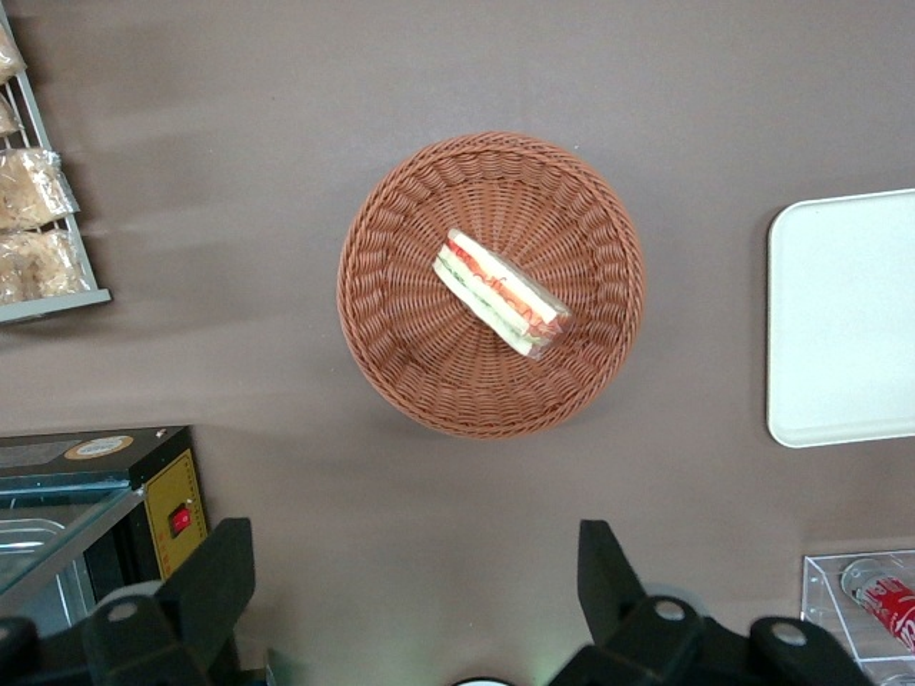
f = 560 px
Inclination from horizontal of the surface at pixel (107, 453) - 89 degrees
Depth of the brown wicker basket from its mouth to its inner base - 4.5 cm
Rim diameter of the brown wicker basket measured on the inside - 27.4 cm
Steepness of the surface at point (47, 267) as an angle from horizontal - 12 degrees
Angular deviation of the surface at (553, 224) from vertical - 85 degrees
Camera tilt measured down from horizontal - 78 degrees
